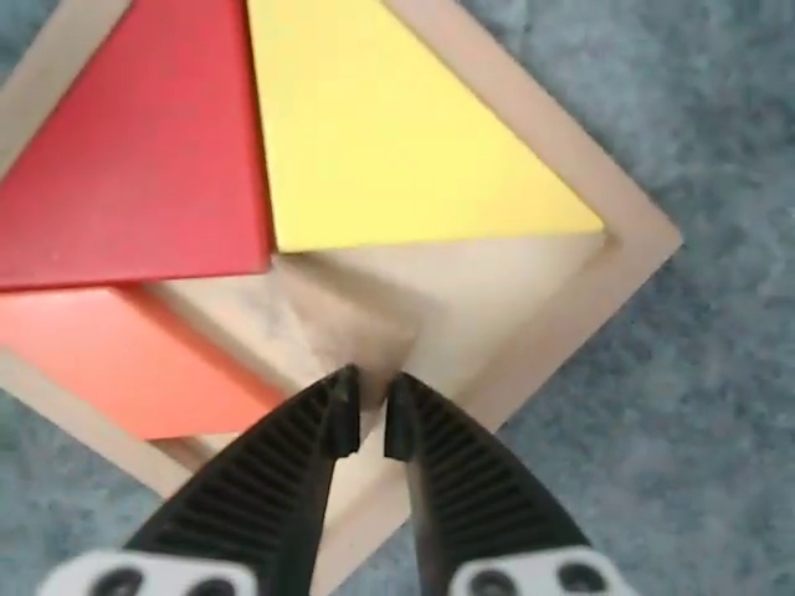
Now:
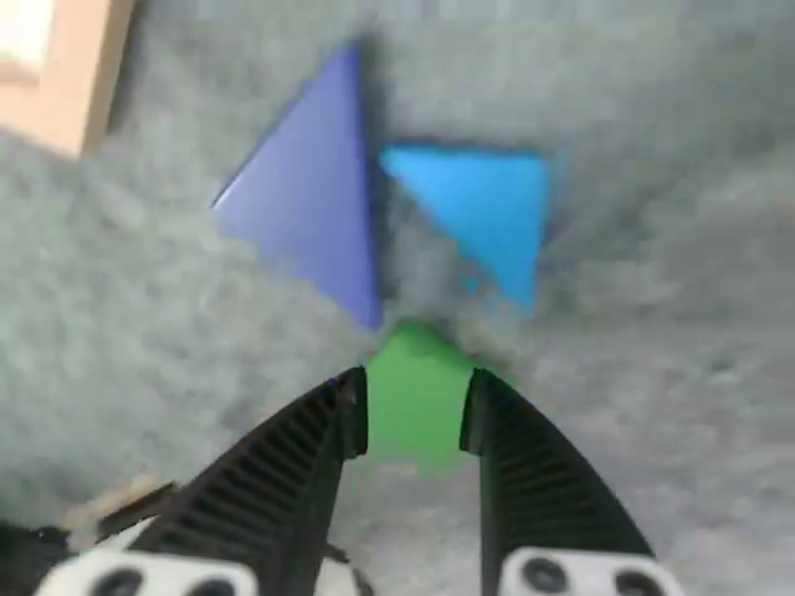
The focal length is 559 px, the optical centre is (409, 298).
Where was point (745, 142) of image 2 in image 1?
out of view
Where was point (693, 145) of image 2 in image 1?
out of view
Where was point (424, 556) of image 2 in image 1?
out of view
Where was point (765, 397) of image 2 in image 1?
out of view
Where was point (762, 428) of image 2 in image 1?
out of view
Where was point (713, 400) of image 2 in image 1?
out of view
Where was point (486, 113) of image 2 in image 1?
out of view
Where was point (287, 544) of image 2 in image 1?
on the gripper
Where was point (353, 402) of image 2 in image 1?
on the gripper
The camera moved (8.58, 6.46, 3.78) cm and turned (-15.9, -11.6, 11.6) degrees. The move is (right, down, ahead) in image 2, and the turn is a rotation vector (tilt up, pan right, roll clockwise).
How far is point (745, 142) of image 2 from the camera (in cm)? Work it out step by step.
In image 1: out of view, so can't triangulate
Depth by eye ≈ 11.4 cm
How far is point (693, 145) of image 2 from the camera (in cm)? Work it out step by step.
In image 1: out of view, so can't triangulate
Depth by eye ≈ 11.5 cm
